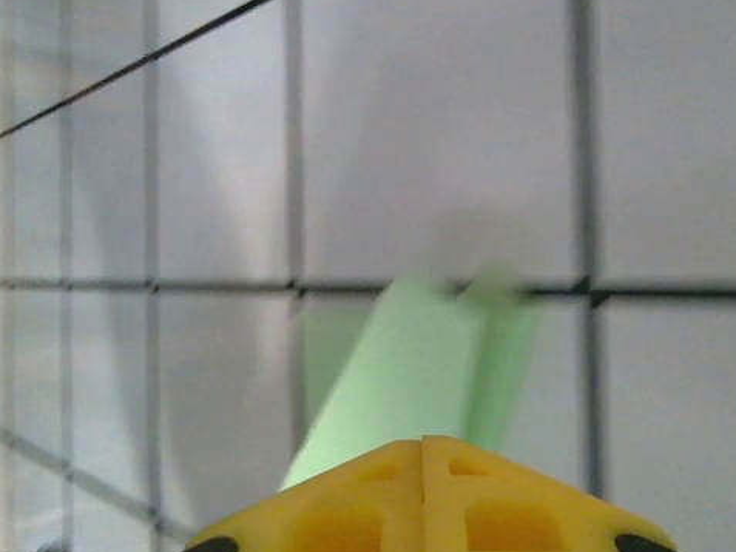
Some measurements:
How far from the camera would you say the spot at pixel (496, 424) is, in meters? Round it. 0.14 m.
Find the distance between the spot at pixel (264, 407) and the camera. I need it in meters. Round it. 0.21 m.
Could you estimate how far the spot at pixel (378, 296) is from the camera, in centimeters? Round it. 17 cm.
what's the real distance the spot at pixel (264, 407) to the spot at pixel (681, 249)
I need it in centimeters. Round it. 14 cm.
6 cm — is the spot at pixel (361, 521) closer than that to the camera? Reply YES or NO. NO.
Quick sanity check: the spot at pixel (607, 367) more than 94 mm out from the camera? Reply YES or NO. YES.
